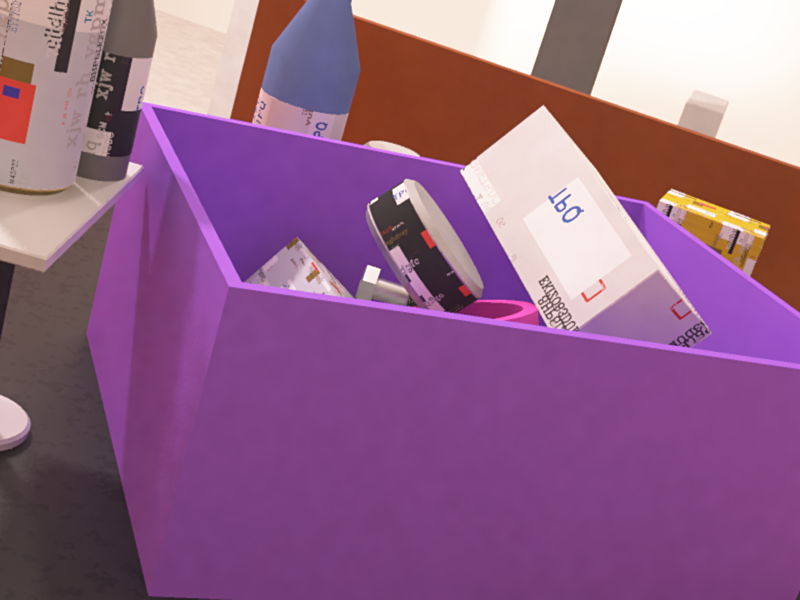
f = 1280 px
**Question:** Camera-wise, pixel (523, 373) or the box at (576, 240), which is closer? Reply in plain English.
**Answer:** Pretty sure it's pixel (523, 373).

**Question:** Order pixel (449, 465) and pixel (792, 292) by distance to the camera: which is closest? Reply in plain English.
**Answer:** Pixel (449, 465), it seems.

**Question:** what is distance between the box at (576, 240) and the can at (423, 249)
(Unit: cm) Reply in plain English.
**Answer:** About 10.1 centimeters apart.

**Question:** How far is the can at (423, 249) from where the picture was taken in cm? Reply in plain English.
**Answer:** 73.5 centimeters or so.

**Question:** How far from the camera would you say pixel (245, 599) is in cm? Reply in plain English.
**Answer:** The camera is 65.5 centimeters from pixel (245, 599).

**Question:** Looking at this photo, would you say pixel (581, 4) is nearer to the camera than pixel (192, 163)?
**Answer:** no

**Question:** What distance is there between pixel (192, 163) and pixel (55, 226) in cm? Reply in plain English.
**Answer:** Somewhere around 22.6 centimeters.

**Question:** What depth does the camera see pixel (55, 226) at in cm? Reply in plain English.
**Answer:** It's roughly 64.0 centimeters from the lens.

